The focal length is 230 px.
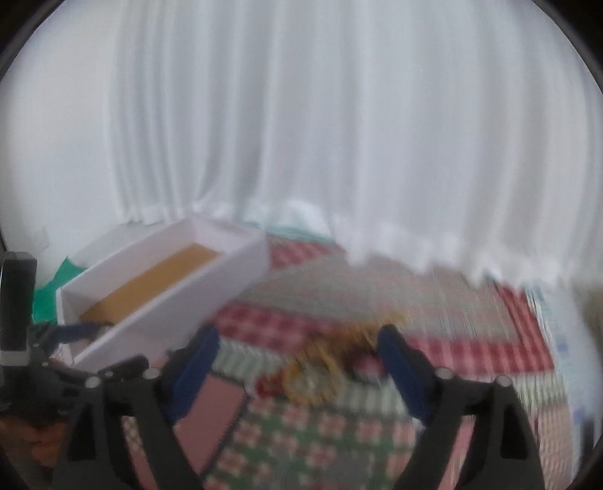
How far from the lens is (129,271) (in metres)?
0.50

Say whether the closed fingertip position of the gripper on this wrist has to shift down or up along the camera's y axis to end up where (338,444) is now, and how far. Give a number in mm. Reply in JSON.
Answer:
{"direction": "down", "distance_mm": 196}

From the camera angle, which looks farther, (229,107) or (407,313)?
(229,107)

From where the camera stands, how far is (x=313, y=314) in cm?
42.5

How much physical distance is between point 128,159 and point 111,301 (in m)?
0.69

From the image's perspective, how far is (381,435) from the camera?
8.73 inches

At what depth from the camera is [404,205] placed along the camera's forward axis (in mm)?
504

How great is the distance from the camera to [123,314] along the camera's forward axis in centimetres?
40.6

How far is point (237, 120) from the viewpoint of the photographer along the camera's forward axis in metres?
0.55

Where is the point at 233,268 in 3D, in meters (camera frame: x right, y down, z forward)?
(-0.127, 0.016, 0.444)

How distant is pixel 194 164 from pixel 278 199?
33.8 centimetres

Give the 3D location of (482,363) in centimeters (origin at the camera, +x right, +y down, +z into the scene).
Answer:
(32.6, 18.2, 28.0)

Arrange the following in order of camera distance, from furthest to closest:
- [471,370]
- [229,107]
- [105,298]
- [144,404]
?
[229,107], [105,298], [471,370], [144,404]

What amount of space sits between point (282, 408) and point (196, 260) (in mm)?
461

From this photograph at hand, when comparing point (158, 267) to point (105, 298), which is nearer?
point (105, 298)

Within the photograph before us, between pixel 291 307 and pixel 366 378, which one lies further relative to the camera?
pixel 291 307

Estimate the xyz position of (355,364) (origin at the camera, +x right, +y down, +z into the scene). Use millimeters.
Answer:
(89, 162, 327)

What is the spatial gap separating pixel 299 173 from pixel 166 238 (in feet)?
1.41

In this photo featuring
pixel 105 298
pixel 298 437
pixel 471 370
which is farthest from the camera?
pixel 105 298

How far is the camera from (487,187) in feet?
1.25

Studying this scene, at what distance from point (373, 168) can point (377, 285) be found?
258 millimetres

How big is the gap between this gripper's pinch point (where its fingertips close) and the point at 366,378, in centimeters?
24.3

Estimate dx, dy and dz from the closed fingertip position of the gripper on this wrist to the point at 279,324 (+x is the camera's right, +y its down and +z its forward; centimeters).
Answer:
(-3.4, 8.0, 27.7)

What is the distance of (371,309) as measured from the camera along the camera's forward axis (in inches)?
16.86

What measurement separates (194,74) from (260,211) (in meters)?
0.55

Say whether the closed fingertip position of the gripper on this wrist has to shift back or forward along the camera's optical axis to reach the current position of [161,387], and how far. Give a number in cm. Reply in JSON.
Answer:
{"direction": "back", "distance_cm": 6.6}

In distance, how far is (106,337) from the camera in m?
0.24
